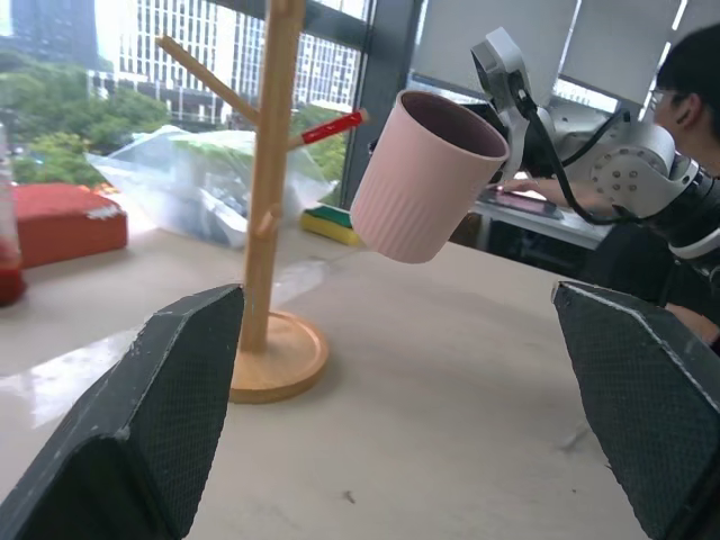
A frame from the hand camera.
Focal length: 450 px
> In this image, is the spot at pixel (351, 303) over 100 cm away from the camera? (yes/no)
No.
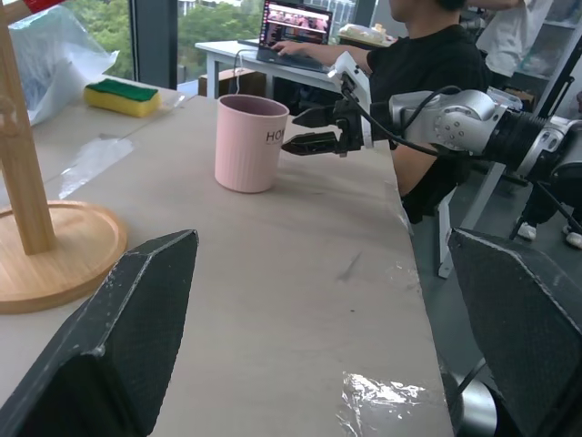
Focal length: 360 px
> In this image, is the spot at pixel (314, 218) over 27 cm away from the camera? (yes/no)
Yes.
